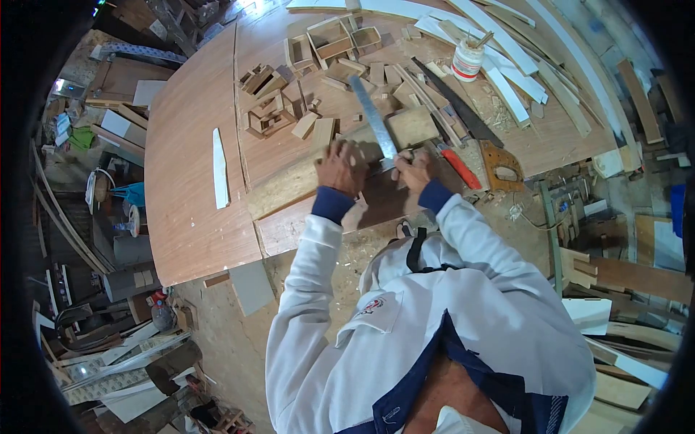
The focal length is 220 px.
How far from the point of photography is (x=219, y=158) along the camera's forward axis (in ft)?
2.12

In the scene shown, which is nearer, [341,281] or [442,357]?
[442,357]

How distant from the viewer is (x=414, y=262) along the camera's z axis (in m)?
0.40

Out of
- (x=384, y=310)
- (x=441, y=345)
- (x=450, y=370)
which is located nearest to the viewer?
(x=450, y=370)

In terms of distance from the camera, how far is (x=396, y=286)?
1.187 feet

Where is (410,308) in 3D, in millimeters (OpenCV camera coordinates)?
(70, 116, 287)

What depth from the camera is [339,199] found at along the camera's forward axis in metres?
0.41

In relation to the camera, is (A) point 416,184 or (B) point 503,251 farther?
(A) point 416,184

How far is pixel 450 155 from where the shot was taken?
498 mm

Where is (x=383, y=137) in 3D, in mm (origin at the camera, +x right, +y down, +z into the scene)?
(51, -186, 449)

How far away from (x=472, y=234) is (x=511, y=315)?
0.17 m

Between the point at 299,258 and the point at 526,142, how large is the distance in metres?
0.65

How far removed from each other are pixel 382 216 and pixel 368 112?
0.841 ft

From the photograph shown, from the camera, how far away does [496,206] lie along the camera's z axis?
118.7 cm

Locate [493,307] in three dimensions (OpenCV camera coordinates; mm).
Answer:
(162, 101, 222)

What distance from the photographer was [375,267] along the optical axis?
492mm

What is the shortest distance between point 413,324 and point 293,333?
0.592 feet

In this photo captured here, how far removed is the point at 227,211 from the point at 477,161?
0.77 m

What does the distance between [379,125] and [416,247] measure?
27.4cm

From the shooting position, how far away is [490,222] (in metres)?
1.20

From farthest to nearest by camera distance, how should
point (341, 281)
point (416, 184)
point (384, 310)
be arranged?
1. point (341, 281)
2. point (416, 184)
3. point (384, 310)

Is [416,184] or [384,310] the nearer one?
[384,310]

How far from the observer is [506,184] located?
1.545ft
